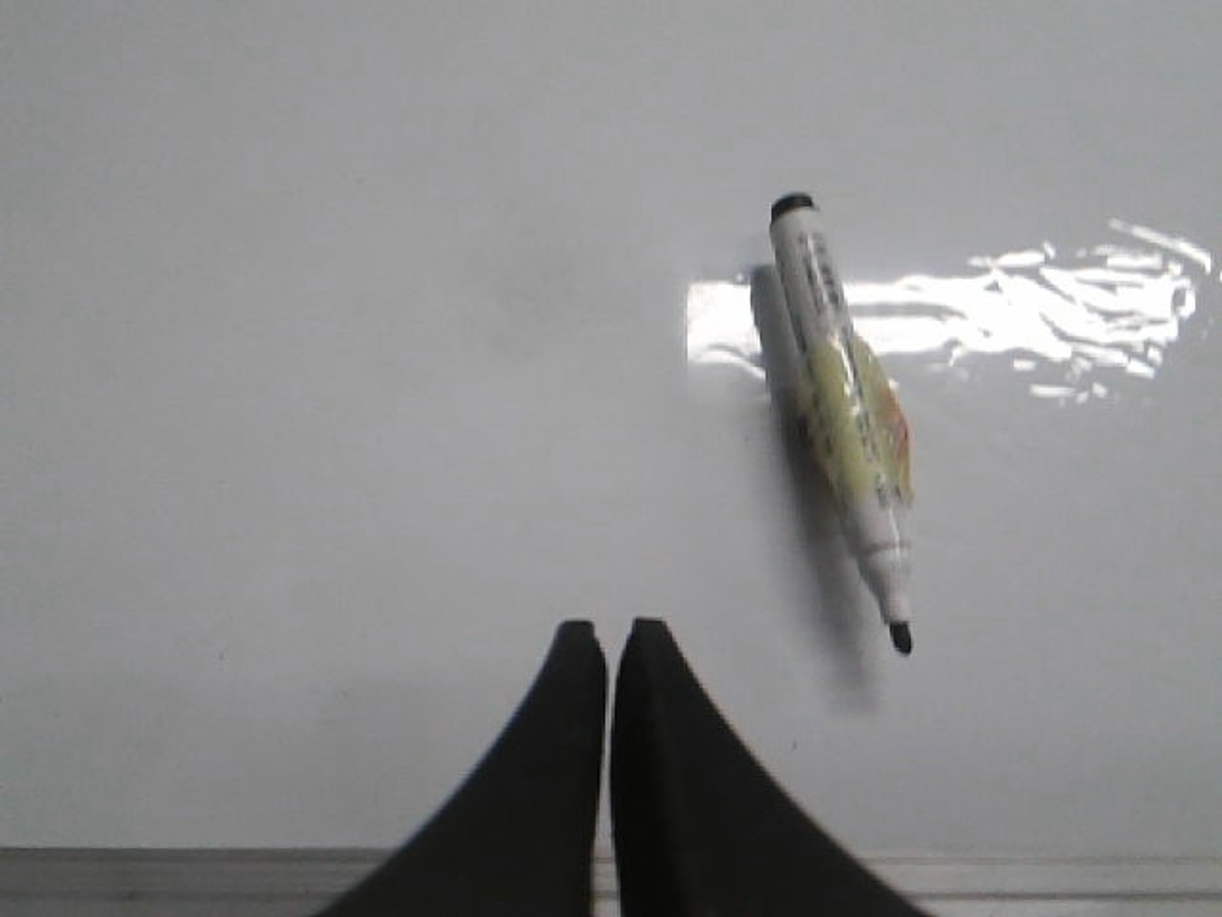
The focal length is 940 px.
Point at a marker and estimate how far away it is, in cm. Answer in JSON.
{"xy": [850, 411], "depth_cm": 25.1}
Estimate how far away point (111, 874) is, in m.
0.221
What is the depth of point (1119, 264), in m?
0.298
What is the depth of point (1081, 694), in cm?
25.1
